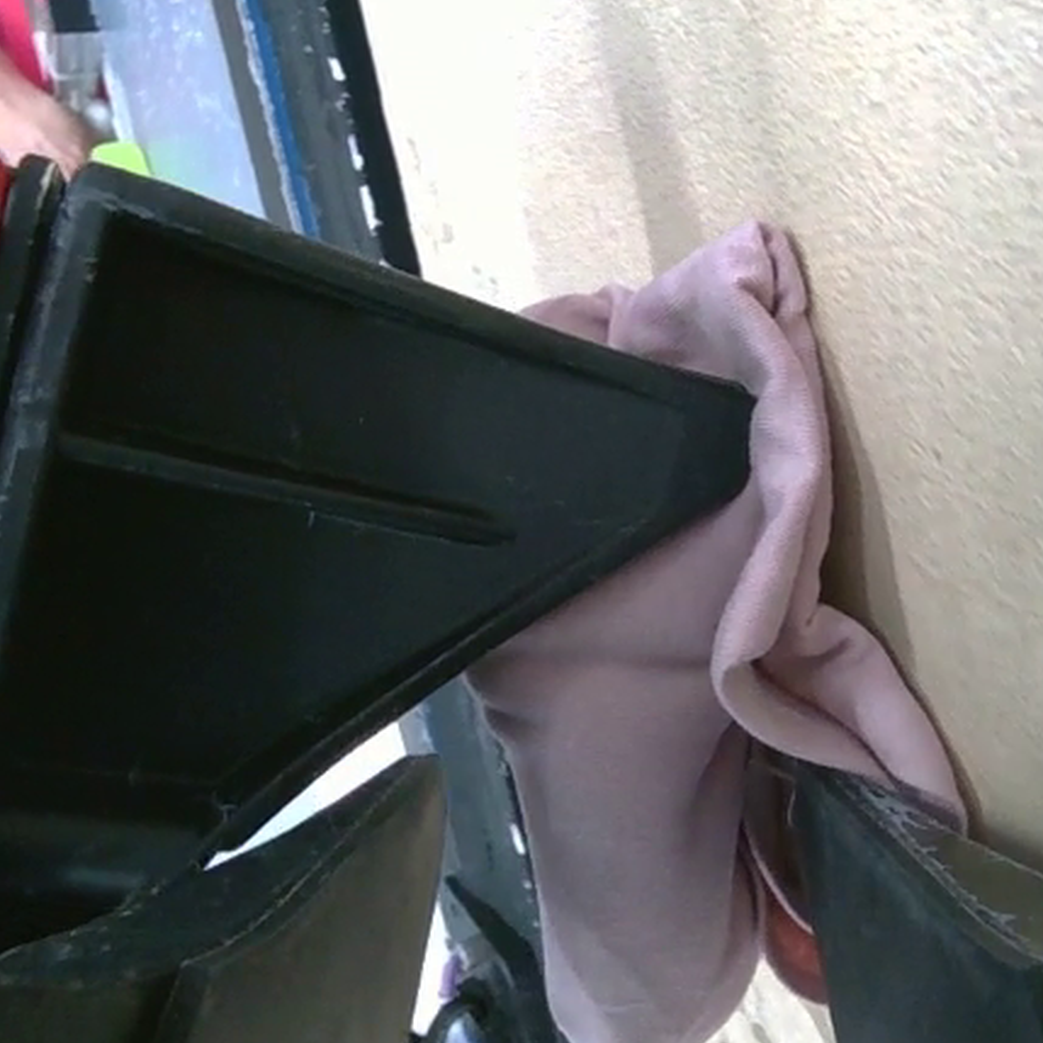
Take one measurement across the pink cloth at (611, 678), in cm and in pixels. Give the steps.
Real size ≈ 4.7 cm
Endpoints: (489, 716), (835, 610)
Apparent size = √((835 − 489)² + (716 − 610)²) = 362 px
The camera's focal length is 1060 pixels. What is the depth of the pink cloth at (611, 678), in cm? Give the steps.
Distance from the camera = focal length × real size ÷ apparent size = 1060 × 4.7 ÷ 362 = 13.8 cm
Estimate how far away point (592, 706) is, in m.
0.14
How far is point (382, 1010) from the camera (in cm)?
9.3
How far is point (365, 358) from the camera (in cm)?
10.9
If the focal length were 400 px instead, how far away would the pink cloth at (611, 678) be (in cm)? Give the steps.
Distance from the camera = focal length × real size ÷ apparent size = 400 × 4.7 ÷ 362 = 5.2 cm
